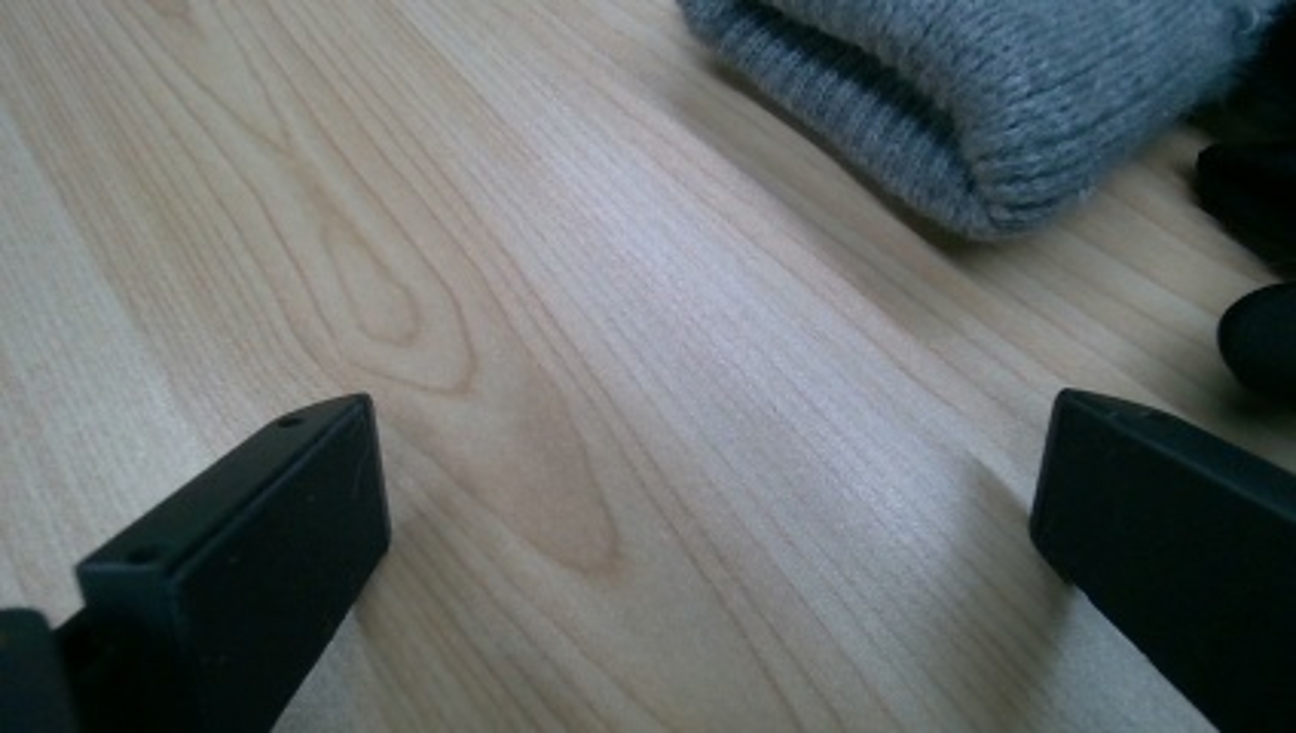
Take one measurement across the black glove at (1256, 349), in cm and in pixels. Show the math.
Real span ≈ 1.4 cm
Endpoints: (1256, 291), (1256, 389)
Span in pixels = 389 − 291 = 98 px
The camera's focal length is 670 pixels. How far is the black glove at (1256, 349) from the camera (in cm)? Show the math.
Depth = focal length × real span ÷ span in pixels = 670 × 1.4 ÷ 98 = 9.6 cm
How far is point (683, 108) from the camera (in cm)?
13.5
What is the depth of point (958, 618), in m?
0.09
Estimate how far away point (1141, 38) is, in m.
0.10
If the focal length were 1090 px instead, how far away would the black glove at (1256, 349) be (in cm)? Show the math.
Depth = focal length × real span ÷ span in pixels = 1090 × 1.4 ÷ 98 = 15.6 cm
